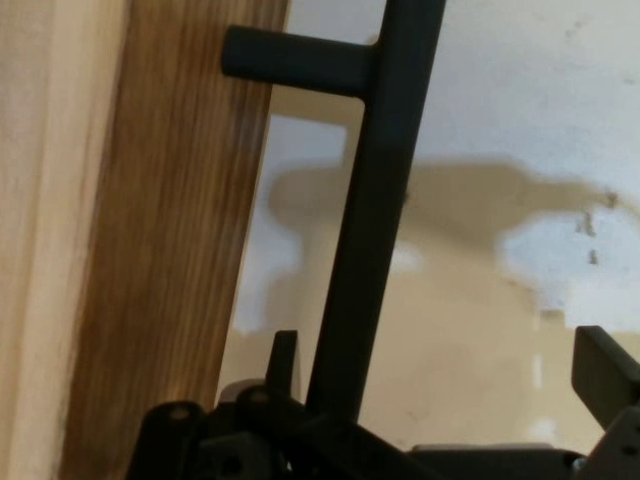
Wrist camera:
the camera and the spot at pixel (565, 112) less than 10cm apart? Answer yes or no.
no
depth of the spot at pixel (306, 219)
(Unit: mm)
235mm
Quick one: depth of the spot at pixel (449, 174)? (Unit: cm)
22.5cm
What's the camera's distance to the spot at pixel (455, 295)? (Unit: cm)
22.6cm
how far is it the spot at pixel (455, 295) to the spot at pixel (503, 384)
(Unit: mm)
36mm
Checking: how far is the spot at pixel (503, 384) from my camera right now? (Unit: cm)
22.3cm
